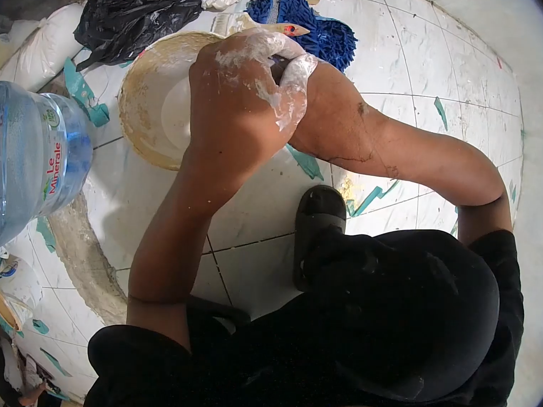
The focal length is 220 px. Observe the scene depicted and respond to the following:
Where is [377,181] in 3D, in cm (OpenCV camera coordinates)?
(26.6, -5.6, 50.4)

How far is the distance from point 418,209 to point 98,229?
87.8 centimetres

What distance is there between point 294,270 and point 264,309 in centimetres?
13.6

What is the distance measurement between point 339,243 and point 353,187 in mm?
136

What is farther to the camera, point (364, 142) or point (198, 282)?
point (198, 282)

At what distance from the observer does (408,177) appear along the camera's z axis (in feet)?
0.535

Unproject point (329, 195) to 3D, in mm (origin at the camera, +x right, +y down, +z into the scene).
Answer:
(123, -18, 454)

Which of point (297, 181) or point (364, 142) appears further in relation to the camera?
point (297, 181)

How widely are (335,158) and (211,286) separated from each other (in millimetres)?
443

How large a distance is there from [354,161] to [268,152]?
0.237ft

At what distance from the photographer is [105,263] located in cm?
41.1

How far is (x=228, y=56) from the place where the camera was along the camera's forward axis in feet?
0.320

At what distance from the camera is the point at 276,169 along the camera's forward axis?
1.462 ft

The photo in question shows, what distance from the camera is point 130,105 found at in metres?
0.220

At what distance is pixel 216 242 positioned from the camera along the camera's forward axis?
0.466 meters

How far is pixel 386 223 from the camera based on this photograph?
1.776 ft

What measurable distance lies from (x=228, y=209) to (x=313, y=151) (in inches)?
12.08

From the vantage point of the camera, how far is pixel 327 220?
1.459 ft

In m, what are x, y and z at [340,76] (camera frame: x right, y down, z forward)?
(0.056, -0.100, 0.146)

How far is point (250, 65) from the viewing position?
100mm
